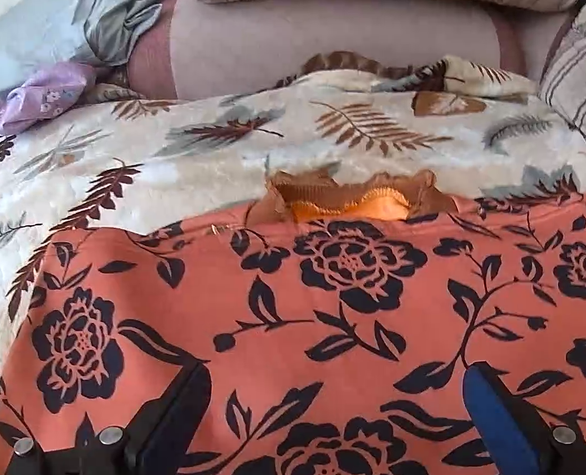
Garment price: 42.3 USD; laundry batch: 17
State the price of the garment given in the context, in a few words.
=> 42.3 USD
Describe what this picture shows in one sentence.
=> An orange garment with dark floral print lies spread out on a cream blanket patterned with leaves, with two dark gripper fingers visible at the bottom edge.
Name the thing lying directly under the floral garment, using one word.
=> Blanket
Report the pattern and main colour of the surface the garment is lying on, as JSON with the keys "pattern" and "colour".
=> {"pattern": "leaves", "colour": "cream"}
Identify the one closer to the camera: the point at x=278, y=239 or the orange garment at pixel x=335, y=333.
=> Closer: the orange garment at pixel x=335, y=333
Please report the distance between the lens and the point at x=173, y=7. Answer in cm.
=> It's about 49.8cm away.
